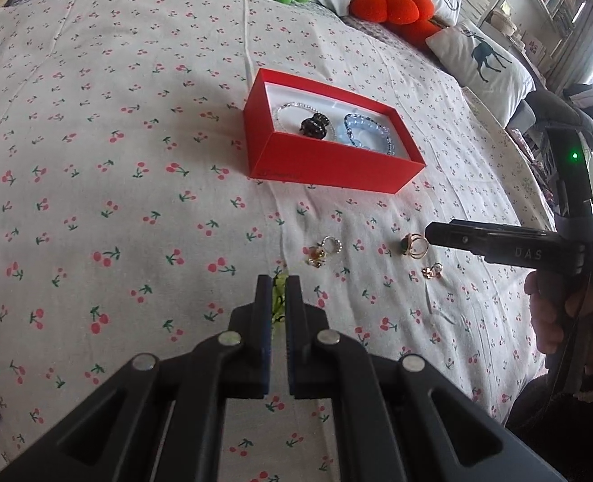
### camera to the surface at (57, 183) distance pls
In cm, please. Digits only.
14.8

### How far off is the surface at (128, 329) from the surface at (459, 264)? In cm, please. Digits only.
33.9

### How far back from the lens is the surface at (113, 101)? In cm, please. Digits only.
19.9

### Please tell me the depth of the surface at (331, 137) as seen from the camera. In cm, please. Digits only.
25.0

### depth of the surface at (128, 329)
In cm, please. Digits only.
13.9

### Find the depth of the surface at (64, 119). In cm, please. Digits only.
16.8

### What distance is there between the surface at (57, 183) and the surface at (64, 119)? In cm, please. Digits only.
7.7

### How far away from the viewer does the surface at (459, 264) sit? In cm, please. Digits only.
29.7

